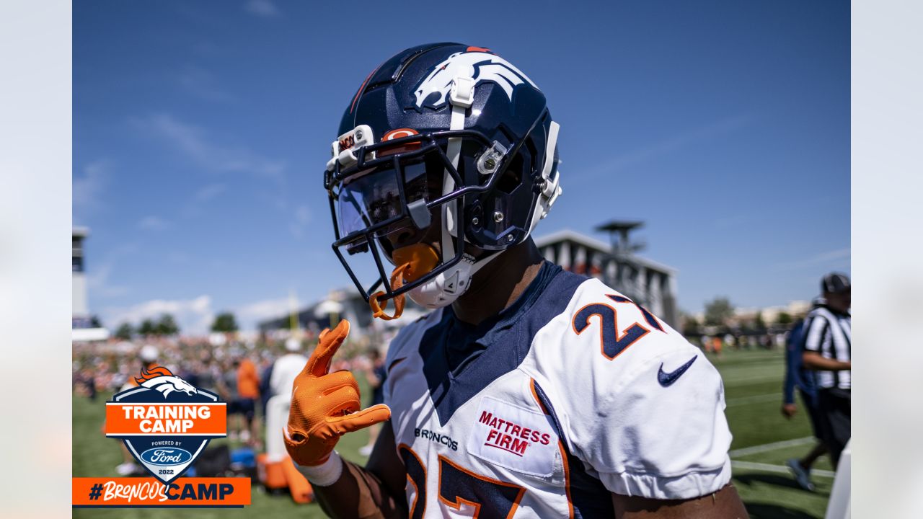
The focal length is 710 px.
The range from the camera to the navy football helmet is 78.0 centimeters.
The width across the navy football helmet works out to 24.4 centimeters.
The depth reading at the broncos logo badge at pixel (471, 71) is 80.2 centimeters.
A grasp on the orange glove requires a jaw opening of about 11.4 centimeters.
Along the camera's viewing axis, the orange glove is 79.8 centimeters out.
